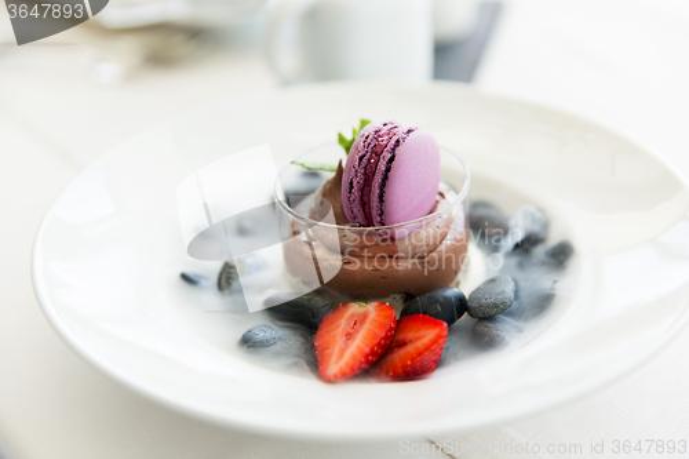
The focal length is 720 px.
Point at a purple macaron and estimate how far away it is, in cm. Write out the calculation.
Position in the image: (390, 175)
Edges: (358, 223), (420, 130)
Size in pixels = sqrt((420 - 358)**2 + (223 - 130)**2) = 112 px
Real size ~ 4.3 cm
Depth = focal length * real size / size in pixels = 720 * 4.3 / 112 = 27.6 cm
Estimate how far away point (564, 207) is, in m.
0.304
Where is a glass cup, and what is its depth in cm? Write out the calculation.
Position in the image: (369, 247)
Edges: (280, 228), (466, 246)
Size in pixels = sqrt((466 - 280)**2 + (246 - 228)**2) = 187 px
Real size ~ 7.4 cm
Depth = focal length * real size / size in pixels = 720 * 7.4 / 187 = 28.5 cm
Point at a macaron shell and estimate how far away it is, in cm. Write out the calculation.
Position in the image: (364, 170)
Edges: (350, 221), (378, 123)
Size in pixels = sqrt((378 - 350)**2 + (221 - 123)**2) = 102 px
Real size ~ 3.9 cm
Depth = focal length * real size / size in pixels = 720 * 3.9 / 102 = 27.5 cm
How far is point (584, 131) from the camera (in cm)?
31.9
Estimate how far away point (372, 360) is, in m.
0.237
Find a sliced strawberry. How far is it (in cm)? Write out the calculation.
Position in the image: (353, 338)
Edges: (319, 370), (392, 306)
Size in pixels = sqrt((392 - 319)**2 + (370 - 306)**2) = 97 px
Real size ~ 3.2 cm
Depth = focal length * real size / size in pixels = 720 * 3.2 / 97 = 23.8 cm
